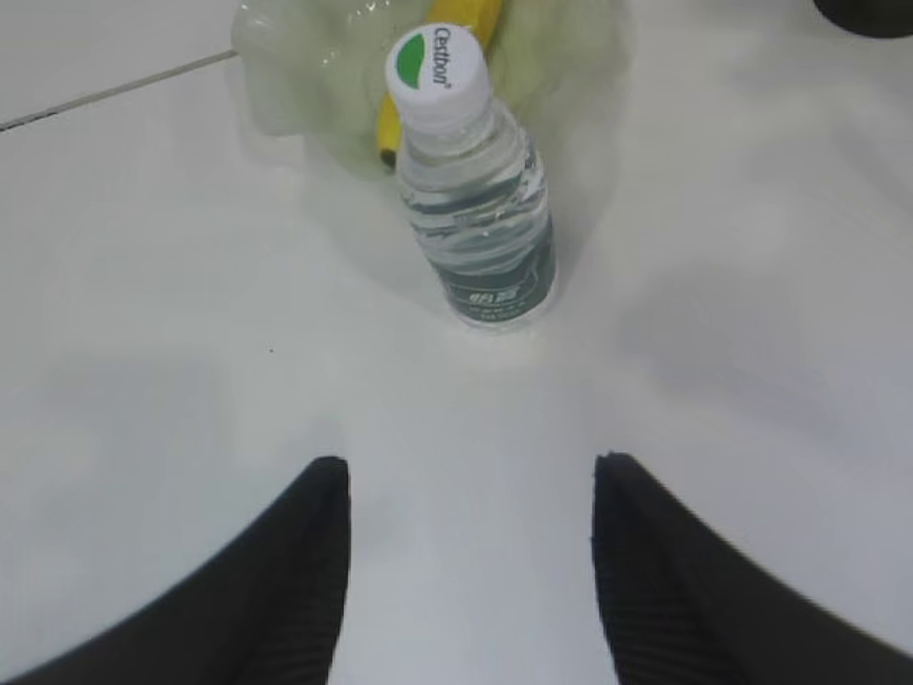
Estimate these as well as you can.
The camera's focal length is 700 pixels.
With fingers that open to 71 mm, is the bottle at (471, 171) too wide for the gripper to close around it?
(a) Yes (b) No
(b) No
Should the dark green label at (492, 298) go down or up in the frame in order to reach the bottle?
(a) down (b) up
(b) up
